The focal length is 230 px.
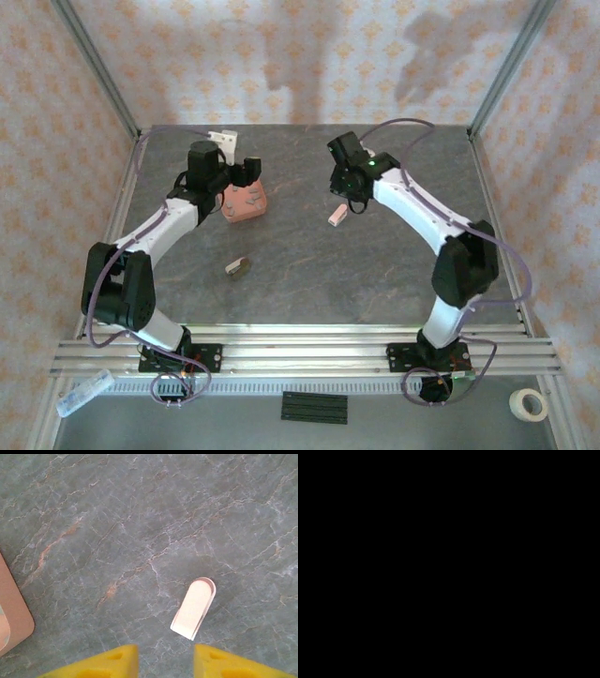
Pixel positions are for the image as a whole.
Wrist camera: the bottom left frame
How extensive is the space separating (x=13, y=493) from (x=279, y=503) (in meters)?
0.355

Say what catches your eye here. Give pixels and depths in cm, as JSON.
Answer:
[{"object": "stapler", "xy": [192, 608], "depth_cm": 21.6}, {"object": "grey marbled table", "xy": [94, 519], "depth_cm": 29.9}]

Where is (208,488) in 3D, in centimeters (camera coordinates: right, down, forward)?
(6.8, -8.8, 25.5)

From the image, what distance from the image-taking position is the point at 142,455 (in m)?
0.284

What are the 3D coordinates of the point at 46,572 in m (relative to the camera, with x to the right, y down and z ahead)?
(-0.138, 0.009, 0.317)

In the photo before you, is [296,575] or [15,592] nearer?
[296,575]

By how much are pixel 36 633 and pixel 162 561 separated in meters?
0.200

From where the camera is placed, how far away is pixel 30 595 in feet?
1.059

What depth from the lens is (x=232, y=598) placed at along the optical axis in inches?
9.40

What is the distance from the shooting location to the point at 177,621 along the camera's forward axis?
223 millimetres

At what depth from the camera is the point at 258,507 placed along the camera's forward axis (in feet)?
0.775

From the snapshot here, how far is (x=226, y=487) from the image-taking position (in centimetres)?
24.9

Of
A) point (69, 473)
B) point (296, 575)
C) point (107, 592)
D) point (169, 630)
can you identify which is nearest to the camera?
point (296, 575)

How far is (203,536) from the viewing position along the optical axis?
253 mm

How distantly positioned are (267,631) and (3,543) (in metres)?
0.368

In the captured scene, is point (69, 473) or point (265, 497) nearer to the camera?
point (265, 497)

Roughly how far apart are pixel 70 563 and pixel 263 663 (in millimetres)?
257

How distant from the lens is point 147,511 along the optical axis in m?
0.276
